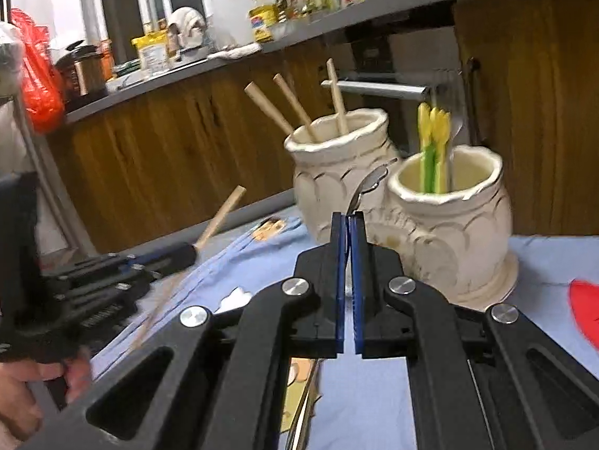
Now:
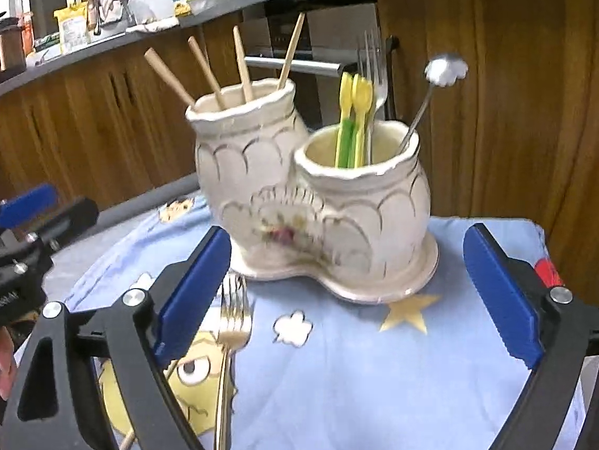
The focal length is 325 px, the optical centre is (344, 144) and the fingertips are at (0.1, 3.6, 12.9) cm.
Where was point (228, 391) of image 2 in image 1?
[312, 395]
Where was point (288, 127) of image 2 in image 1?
[382, 156]
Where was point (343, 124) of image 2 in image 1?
[425, 152]
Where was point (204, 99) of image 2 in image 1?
[301, 129]
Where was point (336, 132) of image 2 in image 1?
[419, 160]
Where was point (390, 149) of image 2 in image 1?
[474, 174]
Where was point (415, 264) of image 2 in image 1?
[497, 279]
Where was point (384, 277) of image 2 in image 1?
[468, 292]
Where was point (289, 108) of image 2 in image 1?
[383, 138]
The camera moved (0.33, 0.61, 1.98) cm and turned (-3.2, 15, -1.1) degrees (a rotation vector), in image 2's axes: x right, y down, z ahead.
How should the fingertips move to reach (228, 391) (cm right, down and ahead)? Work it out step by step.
In image 1: (312, 395)
Lens distortion: too large to triangulate
Estimated depth ≈ 15.7 cm
Right of the camera ≈ -7.6 cm
Down from the camera ≈ 16.1 cm
Offset = (right, down, depth) - fingertips = (-7.6, 16.1, 15.7) - (0.1, 3.6, 12.9) = (-7.7, 12.5, 2.8) cm
Between the fingers? no
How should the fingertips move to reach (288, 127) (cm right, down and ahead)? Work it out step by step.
In image 1: (382, 156)
Lens distortion: too large to triangulate
Estimated depth ≈ 21.5 cm
Right of the camera = (x - centre x) * depth / focal length = (288 - 344) * 21.5 / 325 = -3.7 cm
Down from the camera = (y - centre y) * depth / focal length = (127 - 144) * 21.5 / 325 = -1.1 cm
Offset = (right, down, depth) - fingertips = (-3.7, -1.1, 21.5) - (0.1, 3.6, 12.9) = (-3.8, -4.7, 8.6) cm
Between the fingers? no
